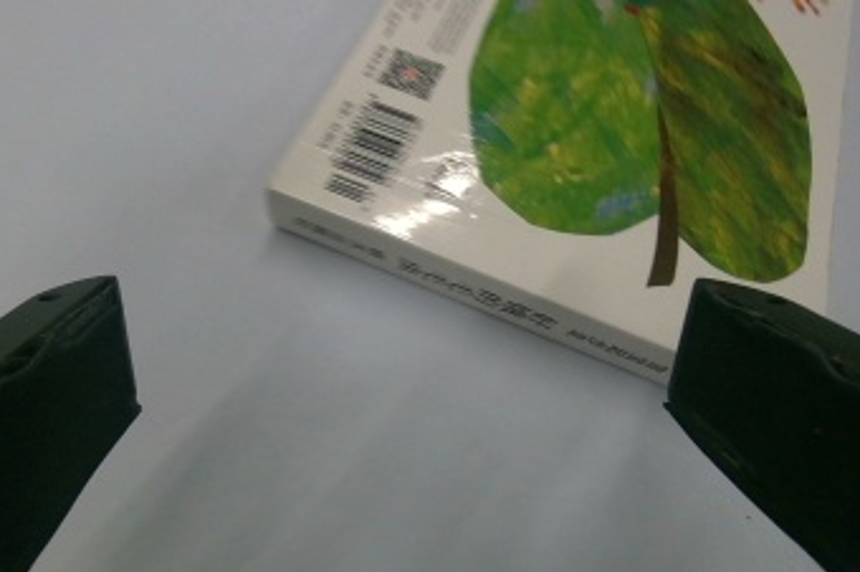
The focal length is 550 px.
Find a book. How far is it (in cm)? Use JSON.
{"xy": [562, 155], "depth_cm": 13.9}
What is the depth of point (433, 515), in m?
0.12
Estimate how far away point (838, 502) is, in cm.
6.2
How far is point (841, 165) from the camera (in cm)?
15.9
